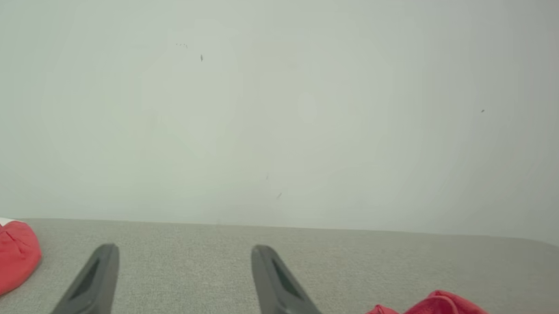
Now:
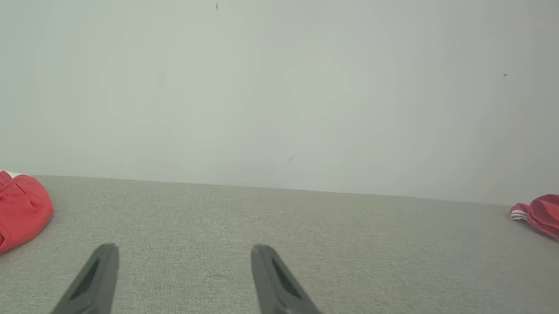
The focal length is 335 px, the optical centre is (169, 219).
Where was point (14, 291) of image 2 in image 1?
out of view
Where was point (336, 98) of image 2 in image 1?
[319, 137]
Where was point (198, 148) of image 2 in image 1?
[188, 187]
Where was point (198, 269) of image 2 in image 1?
out of view
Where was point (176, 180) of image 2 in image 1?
[168, 218]
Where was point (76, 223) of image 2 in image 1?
[63, 269]
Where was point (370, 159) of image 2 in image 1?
[357, 194]
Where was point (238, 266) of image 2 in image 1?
[216, 311]
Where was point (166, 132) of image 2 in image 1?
[157, 173]
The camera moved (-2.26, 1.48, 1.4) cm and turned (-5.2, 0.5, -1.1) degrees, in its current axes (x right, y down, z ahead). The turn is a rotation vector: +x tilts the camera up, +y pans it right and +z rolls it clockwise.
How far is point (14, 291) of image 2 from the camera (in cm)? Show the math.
Same point in image 1: out of view, so can't triangulate
Depth ≈ 26.8 cm
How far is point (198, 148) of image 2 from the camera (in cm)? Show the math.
Same point in image 1: (188, 187)
Lens distortion: small
Without the rotation = (188, 187) rotated by (5.2, -0.5, 1.1) degrees = (186, 156)
Disparity in x = 186 - 198 = -12 px
Pixels from centre = 186 - 169 = 17 px
Depth = (focal length × move right - pixels from centre × move ahead) / disparity = (335 × (-2.26) - 17 × 1.4) / (-12) = (-757.1 - 23.8) / (-12) = -780.9 / (-12) = 65.1 cm
